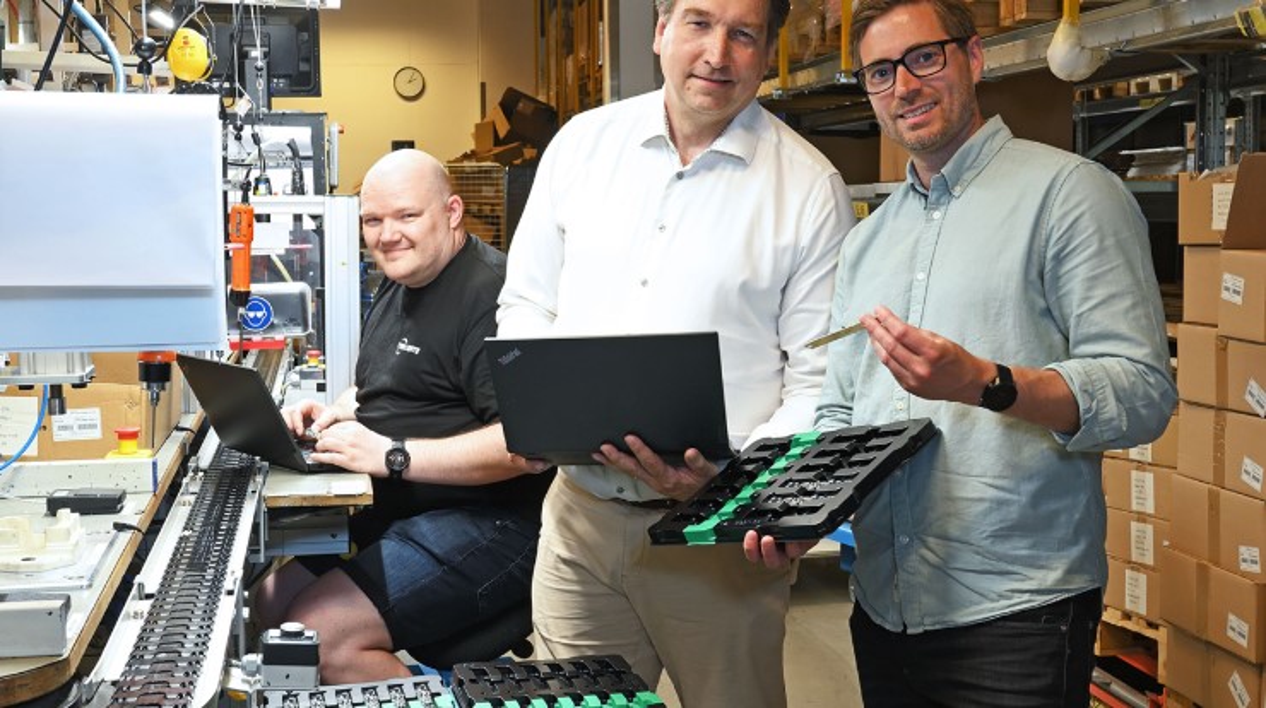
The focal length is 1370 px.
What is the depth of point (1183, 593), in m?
3.46
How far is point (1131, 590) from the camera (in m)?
3.76
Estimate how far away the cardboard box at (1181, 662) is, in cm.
348.6
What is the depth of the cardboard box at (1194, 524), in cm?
338.9
